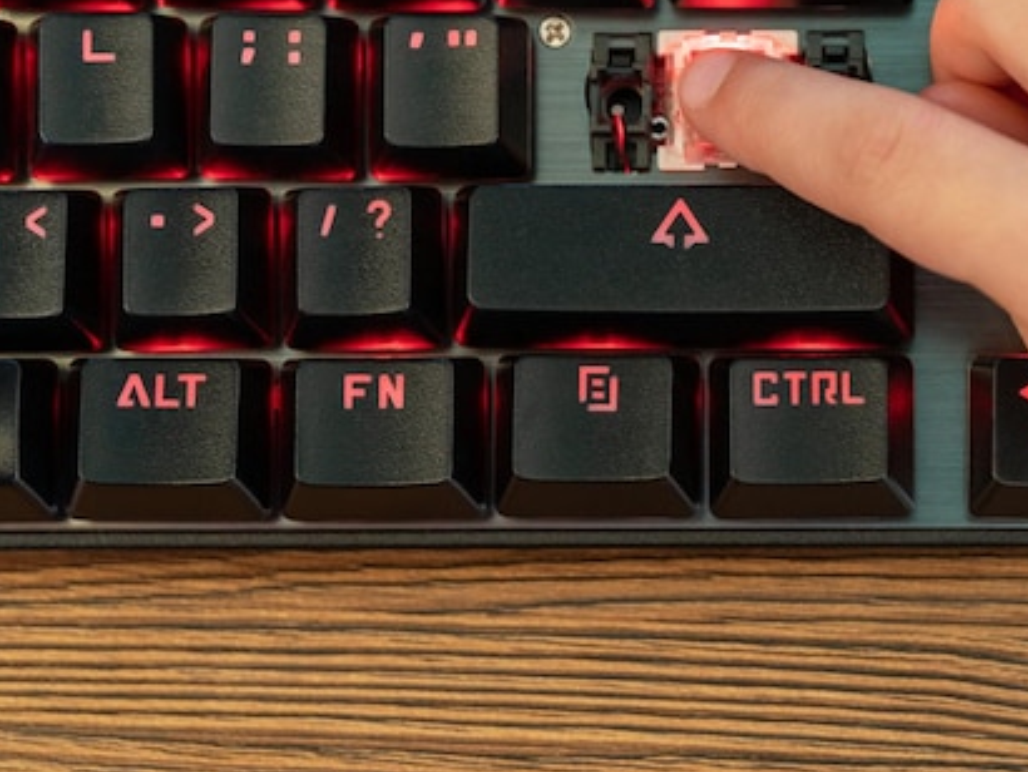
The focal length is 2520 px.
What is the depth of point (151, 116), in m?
0.283
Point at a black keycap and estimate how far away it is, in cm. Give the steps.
Position in the image: (670, 266)
Opposite edges: (465, 256), (906, 281)
Apparent size = √((906 − 465)² + (281 − 256)²) = 442 px
Actual size ≈ 5.0 cm
Distance = focal length × actual size ÷ apparent size = 2520 × 5.0 ÷ 442 = 28.5 cm
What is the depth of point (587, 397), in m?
0.280
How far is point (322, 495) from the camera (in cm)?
28.2
